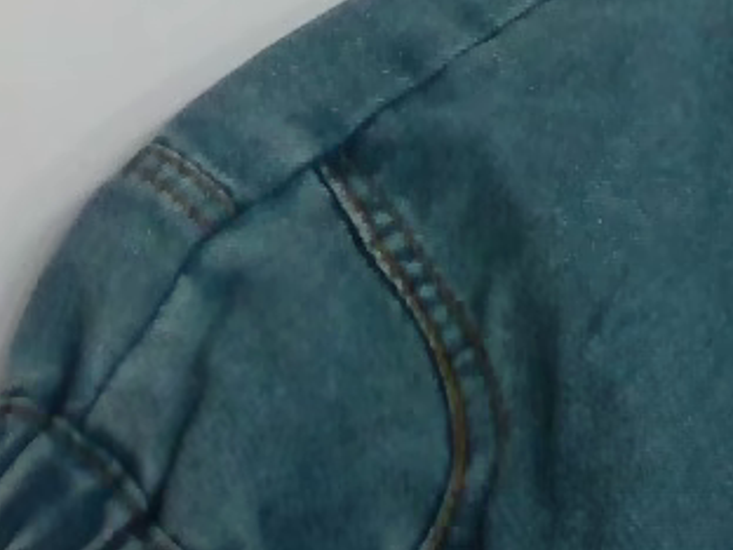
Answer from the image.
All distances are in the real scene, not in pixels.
Euclidean distance pixel (402, 24) to pixel (205, 309): 8.7 cm
pixel (402, 24) depth (from camera): 32.2 cm
distance from camera to pixel (405, 179): 30.2 cm
pixel (137, 55) depth: 30.4 cm
pixel (205, 309) distance to camera: 27.7 cm
